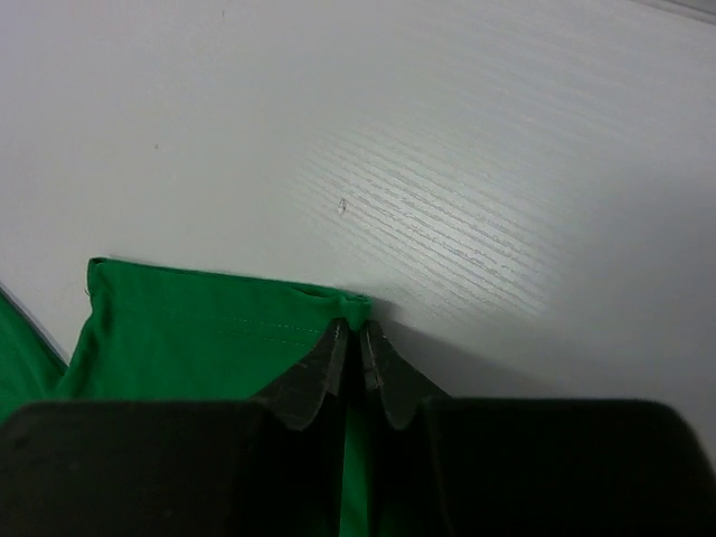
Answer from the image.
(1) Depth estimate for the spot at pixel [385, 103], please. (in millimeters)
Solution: 151 mm
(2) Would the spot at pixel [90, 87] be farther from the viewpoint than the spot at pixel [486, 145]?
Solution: yes
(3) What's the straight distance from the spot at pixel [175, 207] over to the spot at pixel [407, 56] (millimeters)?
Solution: 114 mm
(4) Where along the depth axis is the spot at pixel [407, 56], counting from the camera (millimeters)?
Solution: 148 mm
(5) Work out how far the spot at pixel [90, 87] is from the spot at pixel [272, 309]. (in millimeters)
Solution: 154 mm
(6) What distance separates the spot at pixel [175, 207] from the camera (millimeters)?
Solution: 191 mm
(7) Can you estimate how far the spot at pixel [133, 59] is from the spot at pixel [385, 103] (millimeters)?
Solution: 132 mm
